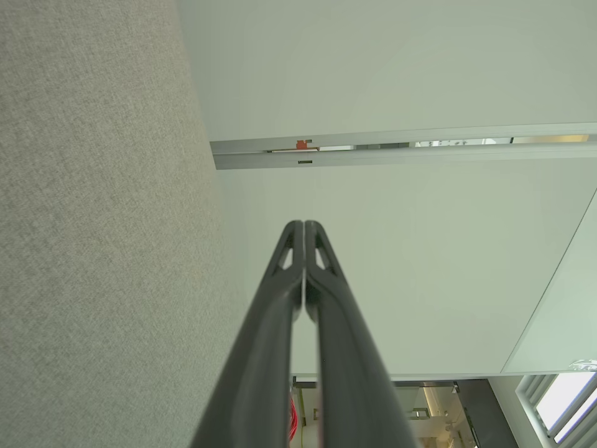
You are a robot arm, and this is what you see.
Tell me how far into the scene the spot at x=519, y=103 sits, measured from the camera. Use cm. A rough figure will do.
64 centimeters
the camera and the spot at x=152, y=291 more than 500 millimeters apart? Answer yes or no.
no
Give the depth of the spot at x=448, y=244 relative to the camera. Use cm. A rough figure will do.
85 centimeters
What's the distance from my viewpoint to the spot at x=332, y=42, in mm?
595 millimeters
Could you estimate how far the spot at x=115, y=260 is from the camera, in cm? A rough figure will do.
21 centimeters
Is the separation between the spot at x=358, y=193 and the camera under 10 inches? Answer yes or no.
no
